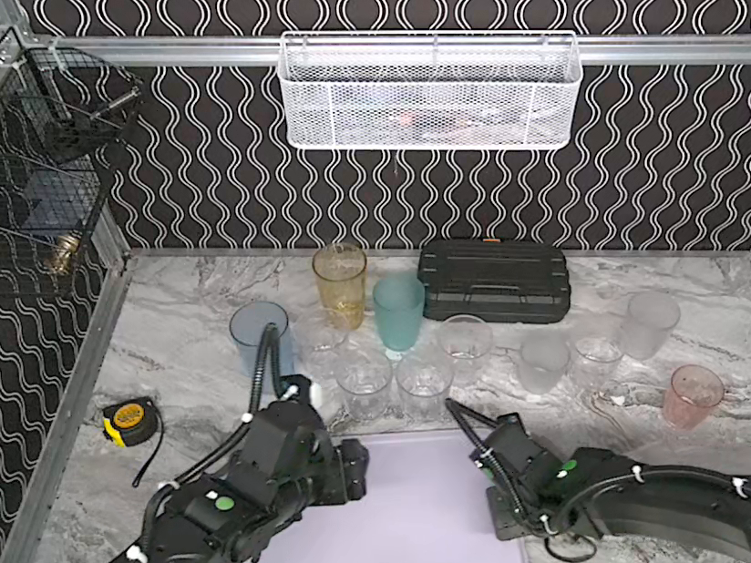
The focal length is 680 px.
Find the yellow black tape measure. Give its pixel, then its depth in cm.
(128, 421), 97.8 cm
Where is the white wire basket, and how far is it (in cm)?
(407, 91), 61.5 cm
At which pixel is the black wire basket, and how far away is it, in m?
(13, 193), 0.952 m
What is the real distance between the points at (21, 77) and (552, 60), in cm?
71.7
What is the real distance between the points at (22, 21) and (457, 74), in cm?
67.2
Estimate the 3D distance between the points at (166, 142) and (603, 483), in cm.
85.9
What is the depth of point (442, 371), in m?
1.02
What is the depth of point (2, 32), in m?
0.90
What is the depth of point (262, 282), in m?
1.18
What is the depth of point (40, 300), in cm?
102.2
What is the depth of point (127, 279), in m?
1.20
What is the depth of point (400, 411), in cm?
101.9
